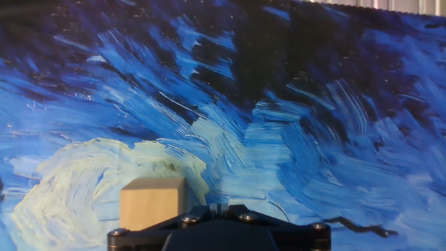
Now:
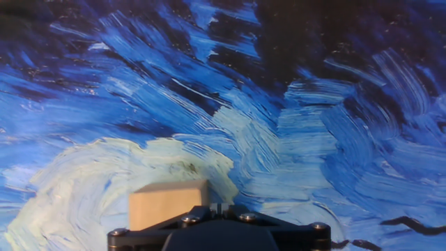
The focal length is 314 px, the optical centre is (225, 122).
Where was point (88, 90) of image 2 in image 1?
[85, 95]
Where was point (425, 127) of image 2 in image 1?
[364, 146]
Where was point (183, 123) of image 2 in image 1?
[166, 130]
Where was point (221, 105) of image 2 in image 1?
[199, 116]
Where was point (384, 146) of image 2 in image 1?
[329, 159]
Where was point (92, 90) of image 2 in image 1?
[89, 96]
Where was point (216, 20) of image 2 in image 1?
[199, 44]
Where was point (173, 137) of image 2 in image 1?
[157, 141]
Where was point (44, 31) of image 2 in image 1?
[48, 42]
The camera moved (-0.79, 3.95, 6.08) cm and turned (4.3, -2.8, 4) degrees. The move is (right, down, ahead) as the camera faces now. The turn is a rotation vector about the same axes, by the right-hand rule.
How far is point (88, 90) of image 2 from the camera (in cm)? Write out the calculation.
In image 1: (85, 95)
Lens distortion: small
With the camera's turn undone = (85, 95) rotated by (-4.3, 2.8, -4) degrees = (103, 128)
Parallax in y = 128 − 90 = 38 px
Pixels from centre = 128 − 122 = 6 px
Depth = (focal length × move down − pixels from centre × move ahead) ÷ parallax = (314 × 3.95 − 6 × 6.08) ÷ 38 = (1240.3 − 36.48) ÷ 38 = 1203.82 ÷ 38 = 31.7 cm
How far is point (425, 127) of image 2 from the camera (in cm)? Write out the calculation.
In image 1: (364, 146)
Lens distortion: small
With the camera's turn undone = (364, 146) rotated by (-4.3, 2.8, -4) degrees = (386, 160)
Parallax in x = 386 − 425 = -39 px
Pixels from centre = 386 − 225 = 161 px
Depth = (focal length × move right − pixels from centre × move ahead) ÷ parallax = (314 × (-0.79) − 161 × 6.08) ÷ (-39) = (-248.06 − 978.88) ÷ (-39) = -1226.94 ÷ (-39) = 31.5 cm
